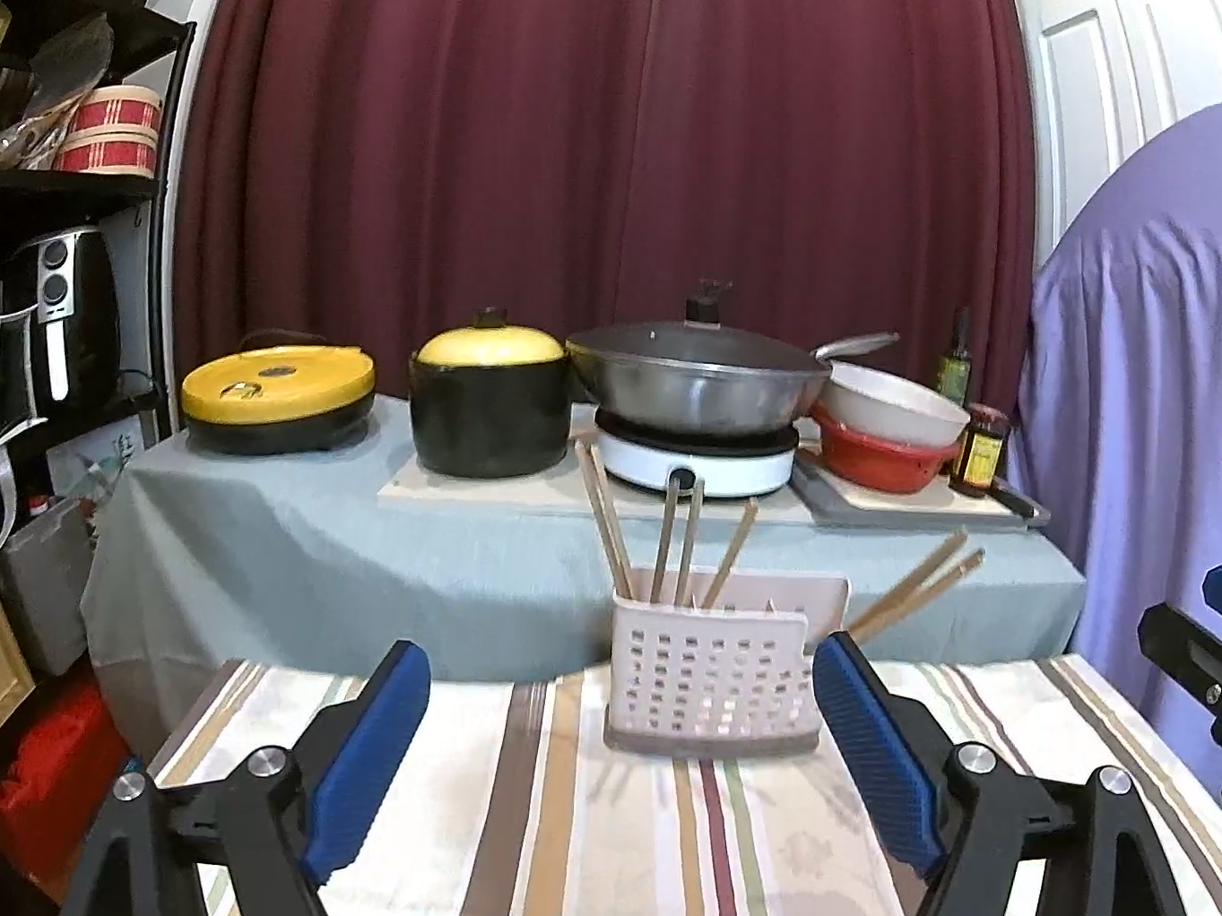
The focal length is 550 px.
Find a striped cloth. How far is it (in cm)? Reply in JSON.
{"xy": [546, 894], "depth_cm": 28.5}
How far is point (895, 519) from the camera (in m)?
0.62
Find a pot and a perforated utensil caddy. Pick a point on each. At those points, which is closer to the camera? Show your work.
Pot: pixel (490, 404), depth ~ 61.3 cm
Perforated utensil caddy: pixel (705, 683), depth ~ 38.8 cm
Depths: 38.8 < 61.3
Closer: perforated utensil caddy
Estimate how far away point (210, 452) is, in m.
0.57
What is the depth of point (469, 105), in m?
0.79
